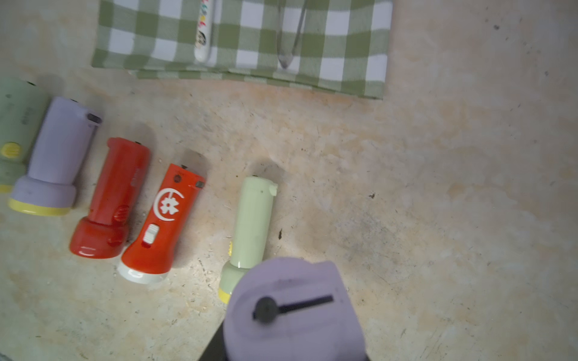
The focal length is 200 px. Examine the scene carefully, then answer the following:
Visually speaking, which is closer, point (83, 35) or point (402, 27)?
point (402, 27)

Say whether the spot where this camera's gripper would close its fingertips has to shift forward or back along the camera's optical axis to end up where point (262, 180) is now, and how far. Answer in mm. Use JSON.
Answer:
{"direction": "forward", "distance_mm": 112}

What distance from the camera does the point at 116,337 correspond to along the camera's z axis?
0.821ft

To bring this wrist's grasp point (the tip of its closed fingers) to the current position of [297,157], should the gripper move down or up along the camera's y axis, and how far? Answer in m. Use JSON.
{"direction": "up", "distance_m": 0.087}

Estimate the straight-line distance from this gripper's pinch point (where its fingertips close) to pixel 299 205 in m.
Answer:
0.144

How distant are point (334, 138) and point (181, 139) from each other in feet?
0.596

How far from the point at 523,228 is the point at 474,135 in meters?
0.107

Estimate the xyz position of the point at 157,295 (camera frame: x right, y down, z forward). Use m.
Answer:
(-0.155, 0.117, 0.246)

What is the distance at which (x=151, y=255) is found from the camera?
8.13 inches

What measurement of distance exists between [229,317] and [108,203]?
0.745 ft

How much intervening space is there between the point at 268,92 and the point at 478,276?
11.92 inches

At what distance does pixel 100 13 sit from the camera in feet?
0.782

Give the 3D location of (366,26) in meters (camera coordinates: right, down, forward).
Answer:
(0.085, -0.161, 0.210)

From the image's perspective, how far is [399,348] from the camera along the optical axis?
22.8 cm

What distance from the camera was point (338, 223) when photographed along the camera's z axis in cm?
23.1

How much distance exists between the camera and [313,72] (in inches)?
8.63

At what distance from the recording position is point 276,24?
223 millimetres

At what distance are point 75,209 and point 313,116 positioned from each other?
31.0 centimetres

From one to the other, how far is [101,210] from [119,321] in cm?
13.7

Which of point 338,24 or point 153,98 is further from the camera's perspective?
point 153,98

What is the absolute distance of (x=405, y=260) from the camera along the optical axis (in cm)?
22.7

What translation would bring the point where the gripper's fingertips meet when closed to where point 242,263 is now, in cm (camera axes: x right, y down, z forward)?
(-4.3, 1.6, 10.7)

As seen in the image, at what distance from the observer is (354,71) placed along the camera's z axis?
213 millimetres

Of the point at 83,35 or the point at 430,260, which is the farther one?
the point at 83,35

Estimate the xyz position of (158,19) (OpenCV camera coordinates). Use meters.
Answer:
(-0.146, -0.186, 0.232)
